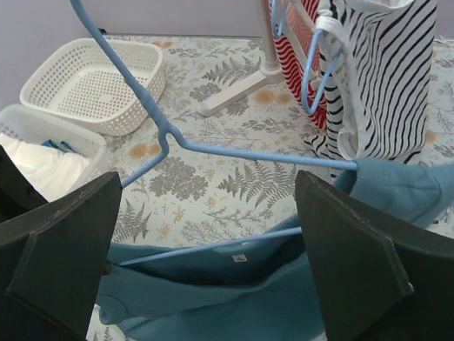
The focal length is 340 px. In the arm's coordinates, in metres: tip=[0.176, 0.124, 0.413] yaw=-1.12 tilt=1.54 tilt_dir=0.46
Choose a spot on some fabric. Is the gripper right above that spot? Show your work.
Fabric: pixel (377, 88)
Going straight down, the gripper lands at: (290, 326)
Gap right in the image: about 0.133 m
Gap up in the image: about 0.179 m
Image right, in the arm's axes = (cos(yaw), sin(yaw)) = (cos(-1.12), sin(-1.12)) = (0.436, -0.900)
Image up, in the arm's axes = (-sin(yaw), cos(yaw)) = (0.900, 0.436)
Move = gap right * image right + gap up * image up = 0.133 * (0.436, -0.900) + 0.179 * (0.900, 0.436) = (0.219, -0.042) m
New position = tip + move = (0.176, 0.124) + (0.219, -0.042) = (0.395, 0.082) m
Length of the move = sqrt(0.219^2 + (-0.042)^2) = 0.223 m
Lined up (within 0.02 m)? 0.223 >= 0.02, so no
